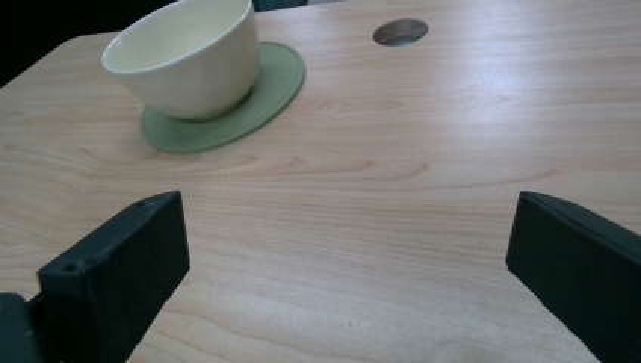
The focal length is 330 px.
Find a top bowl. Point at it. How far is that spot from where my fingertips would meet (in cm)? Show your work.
Where the fingertips would meet: at (345, 200), depth ~ 11.2 cm
Top bowl: at (183, 58), depth ~ 20.8 cm
Forward = object depth - fingertip depth = 20.8 - 11.2 = 9.6 cm
Right of the fingertips ~ -9.5 cm
Down from the fingertips ~ -8.5 cm
Total distance = sqrt(forward**2 + right**2 + down**2) = sqrt(9.6**2 + (-9.5)**2 + (-8.5)**2) = 16.0 cm
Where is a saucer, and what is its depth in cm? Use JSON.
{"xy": [177, 135], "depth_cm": 27.0}
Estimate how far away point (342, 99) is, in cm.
25.6
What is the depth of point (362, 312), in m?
0.15
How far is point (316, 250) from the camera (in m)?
0.18
